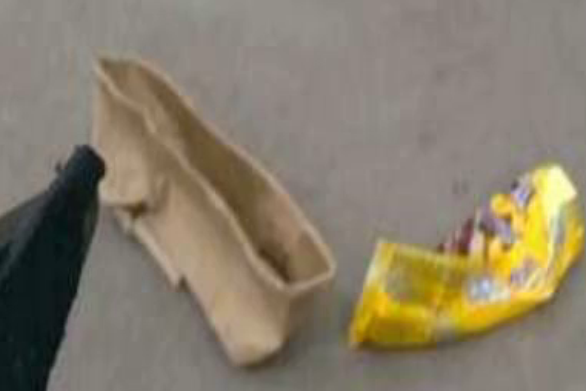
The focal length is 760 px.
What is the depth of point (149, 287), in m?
0.50
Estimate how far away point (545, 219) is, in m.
0.55
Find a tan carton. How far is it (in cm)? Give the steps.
Location: (205, 220)
Opposite edges: (94, 71), (295, 320)
Size in the image = sqrt((295 - 94)^2 + (320 - 71)^2) = 320 px
Real size: about 20.4 cm
Distance from the camera = focal length * real size / size in the image = 760 * 20.4 / 320 = 48.4 cm
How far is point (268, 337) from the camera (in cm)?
45.9
